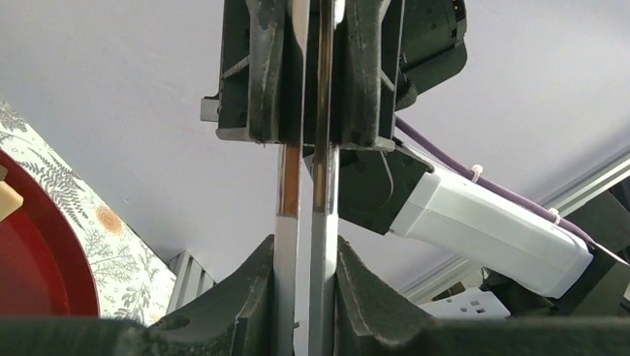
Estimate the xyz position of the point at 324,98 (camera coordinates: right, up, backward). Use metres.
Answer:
(0.002, 0.019, -0.102)

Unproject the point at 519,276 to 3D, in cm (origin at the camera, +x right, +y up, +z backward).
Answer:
(16.7, -8.1, -33.7)

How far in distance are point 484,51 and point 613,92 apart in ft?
0.804

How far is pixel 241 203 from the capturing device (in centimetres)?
64.3

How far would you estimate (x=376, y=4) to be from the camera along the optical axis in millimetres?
116

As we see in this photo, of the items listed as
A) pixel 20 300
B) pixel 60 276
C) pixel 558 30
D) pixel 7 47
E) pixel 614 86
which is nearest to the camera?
pixel 20 300

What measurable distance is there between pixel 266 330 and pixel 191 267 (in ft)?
1.929

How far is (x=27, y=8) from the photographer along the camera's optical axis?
51.9 cm

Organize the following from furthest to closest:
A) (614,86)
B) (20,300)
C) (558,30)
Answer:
1. (614,86)
2. (558,30)
3. (20,300)

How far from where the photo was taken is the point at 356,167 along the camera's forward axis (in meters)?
0.251

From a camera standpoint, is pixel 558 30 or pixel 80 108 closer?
pixel 80 108

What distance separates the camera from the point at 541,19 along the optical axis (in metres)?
0.617

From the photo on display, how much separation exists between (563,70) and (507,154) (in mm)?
151

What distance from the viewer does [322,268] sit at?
10.7cm

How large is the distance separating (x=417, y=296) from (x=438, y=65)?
55.1cm

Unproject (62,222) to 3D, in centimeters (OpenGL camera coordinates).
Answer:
(-24.6, -4.4, -40.0)

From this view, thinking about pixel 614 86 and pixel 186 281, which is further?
pixel 614 86

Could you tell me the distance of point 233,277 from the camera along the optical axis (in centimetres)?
10.2

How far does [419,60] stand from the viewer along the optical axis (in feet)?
0.831

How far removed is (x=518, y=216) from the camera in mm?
318

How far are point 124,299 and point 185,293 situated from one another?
0.129m

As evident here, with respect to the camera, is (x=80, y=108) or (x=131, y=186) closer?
(x=80, y=108)

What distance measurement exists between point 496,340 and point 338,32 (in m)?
0.092
